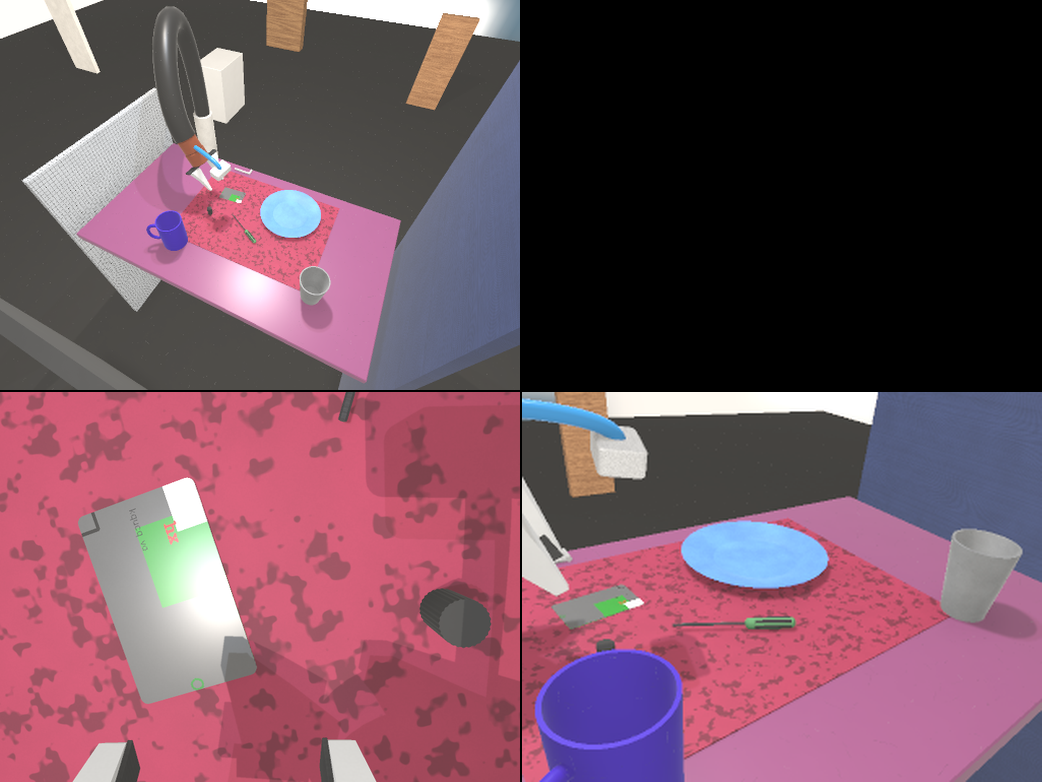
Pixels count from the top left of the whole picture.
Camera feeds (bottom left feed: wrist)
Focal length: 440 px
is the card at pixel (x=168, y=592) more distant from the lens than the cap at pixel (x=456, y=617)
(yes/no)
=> yes
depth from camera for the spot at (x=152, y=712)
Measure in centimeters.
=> approx. 19.4 centimeters
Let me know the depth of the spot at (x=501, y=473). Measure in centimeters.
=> approx. 16.4 centimeters
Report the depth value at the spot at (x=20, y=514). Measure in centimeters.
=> approx. 19.1 centimeters
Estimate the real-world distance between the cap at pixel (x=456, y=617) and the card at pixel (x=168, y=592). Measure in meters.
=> approx. 0.112 meters
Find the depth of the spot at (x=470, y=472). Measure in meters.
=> approx. 0.165 meters
